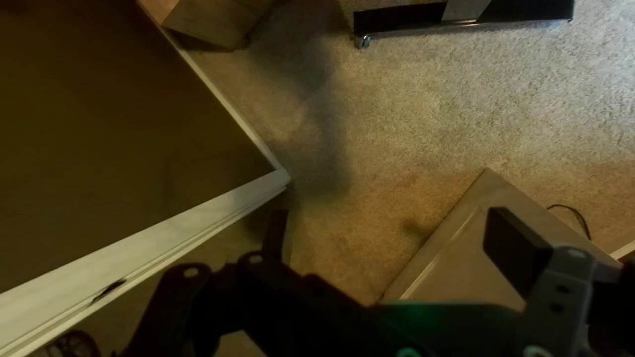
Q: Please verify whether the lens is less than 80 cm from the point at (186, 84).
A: No.
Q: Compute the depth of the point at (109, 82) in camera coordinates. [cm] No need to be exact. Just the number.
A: 92
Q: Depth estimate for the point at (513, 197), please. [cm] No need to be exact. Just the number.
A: 88
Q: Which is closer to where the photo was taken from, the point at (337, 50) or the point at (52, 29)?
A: point at (52, 29)
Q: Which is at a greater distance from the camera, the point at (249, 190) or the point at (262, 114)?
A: point at (262, 114)
